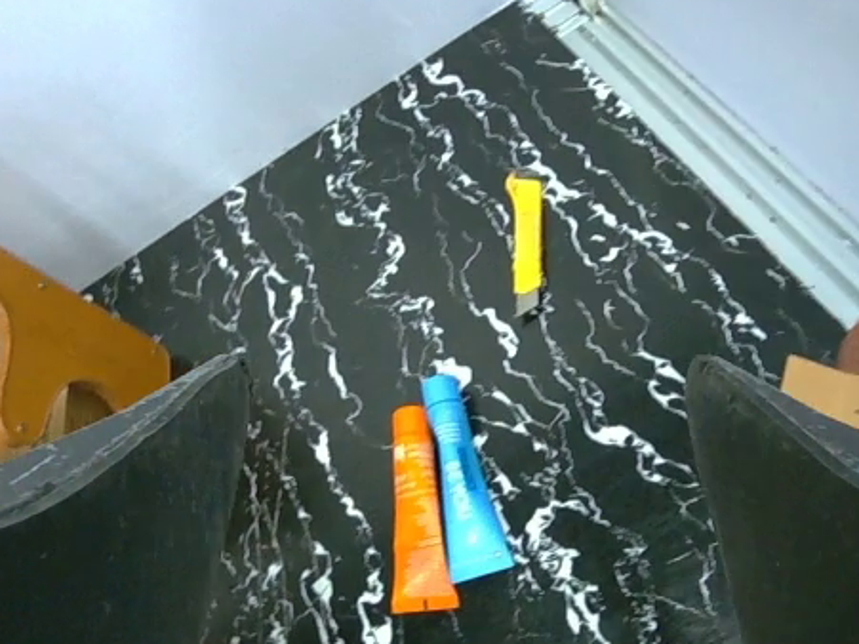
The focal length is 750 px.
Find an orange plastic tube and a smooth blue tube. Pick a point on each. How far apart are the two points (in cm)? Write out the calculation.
Orange plastic tube: at (423, 589), depth ≈ 51.2 cm
Smooth blue tube: at (479, 551), depth ≈ 51.7 cm
Offset in the image plane ≈ 4.5 cm
Depth offset = 51.7 - 51.2 = 0.5 cm
Total distance = √(offset in the image plane² + depth offset²) = √(4.5² + 0.5²) = 4.5 cm
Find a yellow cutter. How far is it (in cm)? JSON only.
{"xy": [524, 189], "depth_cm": 66.7}
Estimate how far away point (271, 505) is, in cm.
60.8
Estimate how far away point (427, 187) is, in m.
0.719
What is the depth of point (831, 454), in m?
0.094
